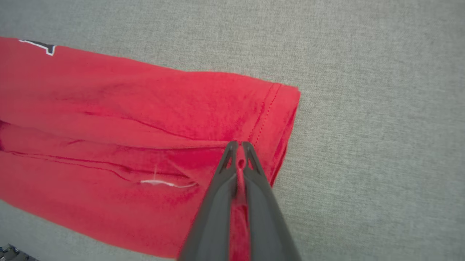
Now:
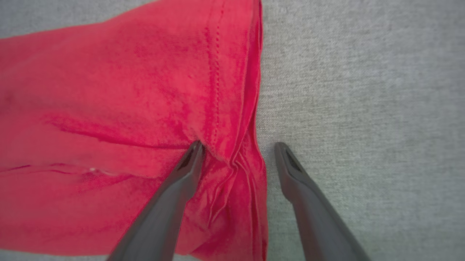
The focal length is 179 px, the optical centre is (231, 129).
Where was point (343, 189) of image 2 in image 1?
[326, 245]
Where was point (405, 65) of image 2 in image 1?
[388, 166]
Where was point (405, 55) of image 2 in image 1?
[389, 159]
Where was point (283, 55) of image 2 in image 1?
[305, 135]
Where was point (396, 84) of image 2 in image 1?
[379, 178]
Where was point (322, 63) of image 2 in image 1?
[330, 149]
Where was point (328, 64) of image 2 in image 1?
[335, 151]
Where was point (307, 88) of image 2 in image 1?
[316, 163]
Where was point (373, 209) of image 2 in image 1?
out of view
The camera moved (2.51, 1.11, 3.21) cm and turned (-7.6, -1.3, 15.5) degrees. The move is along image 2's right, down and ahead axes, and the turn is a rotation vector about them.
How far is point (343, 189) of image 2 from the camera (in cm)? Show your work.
In image 1: (326, 245)
Lens distortion: small
With the camera's turn undone = (326, 245) rotated by (7.6, 1.3, -15.5) degrees = (348, 188)
Disparity in x = 348 − 343 = 5 px, too small to triangulate
Estimated depth ≈ 8.9 cm
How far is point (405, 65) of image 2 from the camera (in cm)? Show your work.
In image 1: (388, 166)
Lens distortion: too large to triangulate
Estimated depth ≈ 8.0 cm
